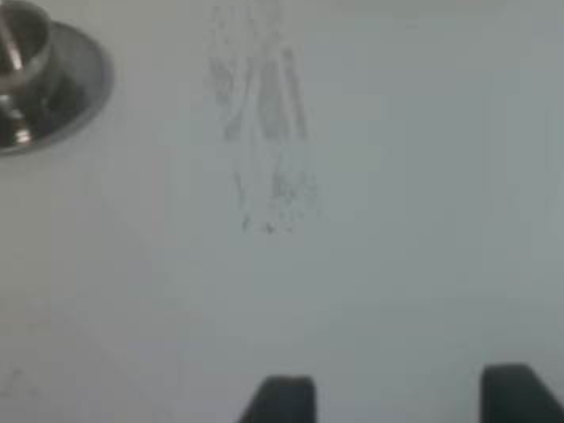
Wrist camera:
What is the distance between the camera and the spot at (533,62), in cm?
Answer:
48.5
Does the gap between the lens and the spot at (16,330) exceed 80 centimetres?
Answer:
nope
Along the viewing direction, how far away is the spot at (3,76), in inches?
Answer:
18.0
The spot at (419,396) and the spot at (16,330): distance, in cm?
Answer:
17.0
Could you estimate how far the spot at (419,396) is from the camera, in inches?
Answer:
14.8
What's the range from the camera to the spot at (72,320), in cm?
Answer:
41.3
